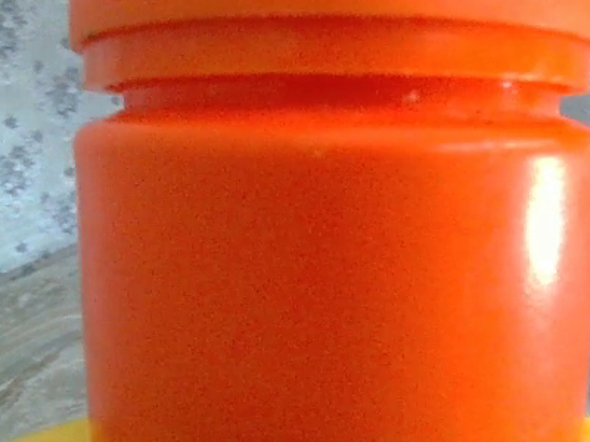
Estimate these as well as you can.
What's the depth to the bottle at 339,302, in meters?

0.045 m

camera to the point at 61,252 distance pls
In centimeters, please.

61.1 cm

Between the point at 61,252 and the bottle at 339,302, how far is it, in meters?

0.617 m

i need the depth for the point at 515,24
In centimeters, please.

4.6 cm

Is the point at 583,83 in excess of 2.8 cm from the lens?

Yes

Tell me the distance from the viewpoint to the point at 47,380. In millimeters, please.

459 mm

